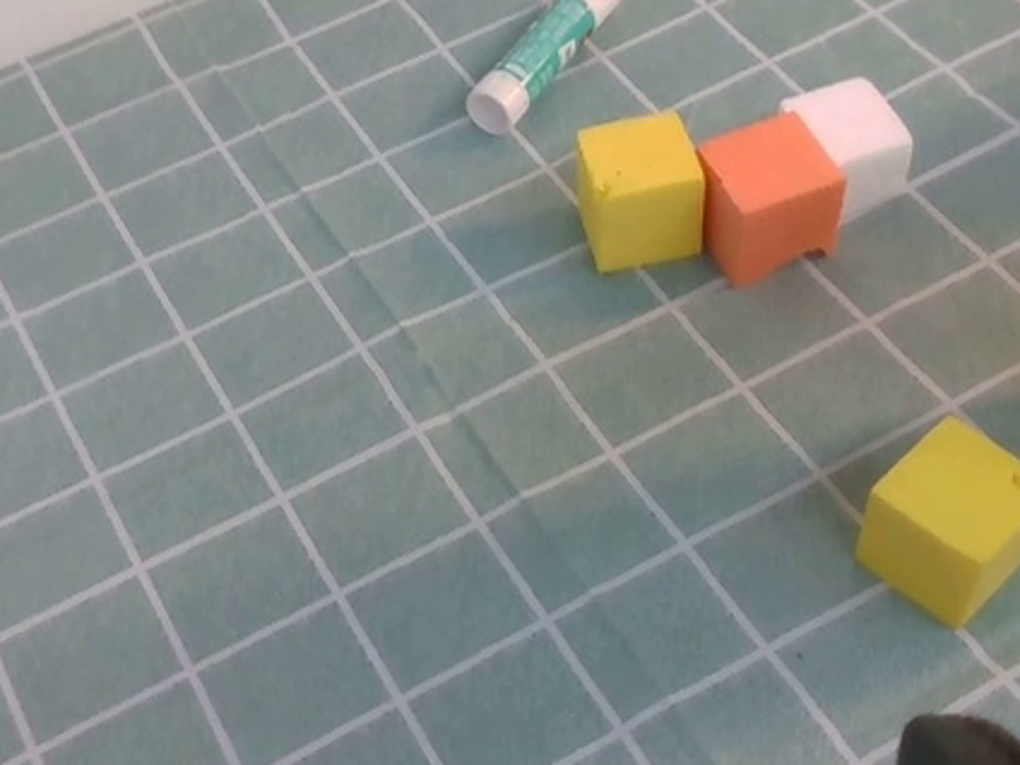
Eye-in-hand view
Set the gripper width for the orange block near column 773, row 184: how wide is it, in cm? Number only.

4.4

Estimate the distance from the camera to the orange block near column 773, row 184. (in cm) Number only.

45.6

